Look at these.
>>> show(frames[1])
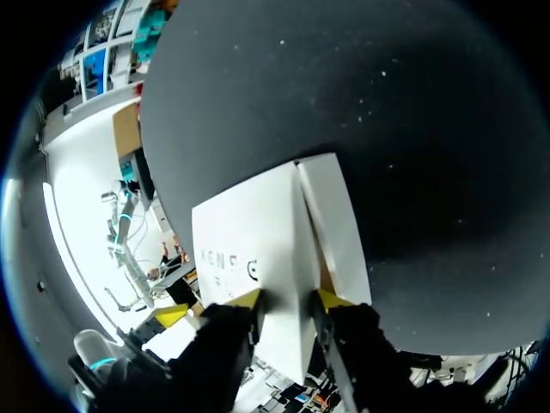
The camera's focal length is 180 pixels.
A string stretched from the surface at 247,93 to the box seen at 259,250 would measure 136 mm.
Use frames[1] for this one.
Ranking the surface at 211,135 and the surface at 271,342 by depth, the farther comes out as the surface at 211,135.
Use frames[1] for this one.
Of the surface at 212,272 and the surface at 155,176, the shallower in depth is the surface at 212,272.
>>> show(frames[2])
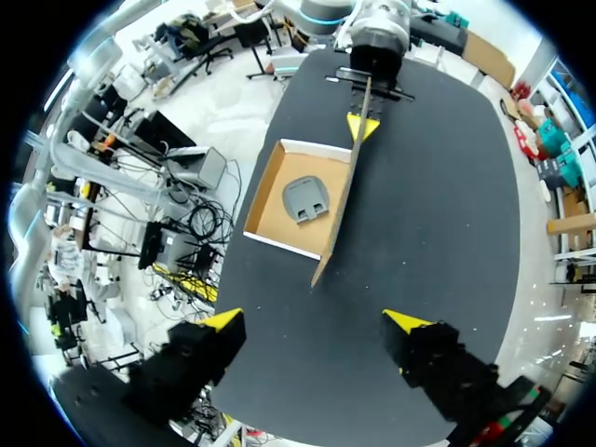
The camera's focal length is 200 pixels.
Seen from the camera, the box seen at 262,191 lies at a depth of 349 mm.
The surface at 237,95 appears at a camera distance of 1412 mm.
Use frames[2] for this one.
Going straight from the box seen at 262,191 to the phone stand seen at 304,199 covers 83 mm.
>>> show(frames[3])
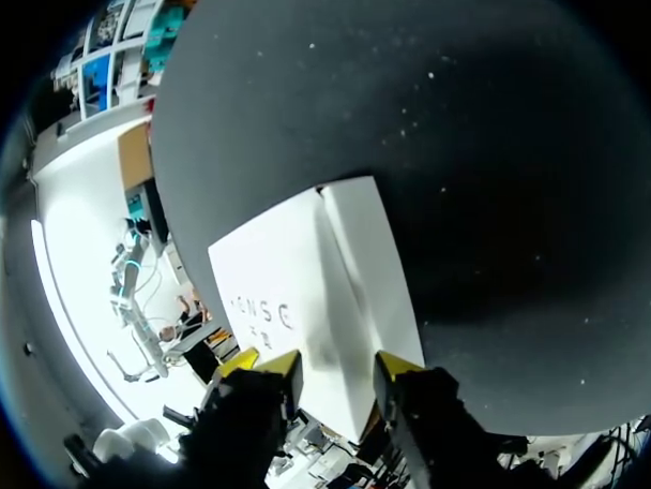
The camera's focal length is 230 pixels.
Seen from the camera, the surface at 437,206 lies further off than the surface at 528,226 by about 30 mm.
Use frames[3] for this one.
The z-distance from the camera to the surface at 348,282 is 105 mm.
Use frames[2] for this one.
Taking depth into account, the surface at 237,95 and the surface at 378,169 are 1843 mm apart.
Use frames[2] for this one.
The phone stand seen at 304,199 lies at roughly 343 mm from the camera.
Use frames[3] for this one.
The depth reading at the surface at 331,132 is 123 mm.
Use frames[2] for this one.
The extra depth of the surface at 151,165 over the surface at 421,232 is 699 mm.
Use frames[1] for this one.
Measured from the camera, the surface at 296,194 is 99 mm away.
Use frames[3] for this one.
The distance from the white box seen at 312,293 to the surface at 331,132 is 94 mm.
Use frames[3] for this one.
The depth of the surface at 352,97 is 105 mm.
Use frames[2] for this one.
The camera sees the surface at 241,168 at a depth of 1140 mm.
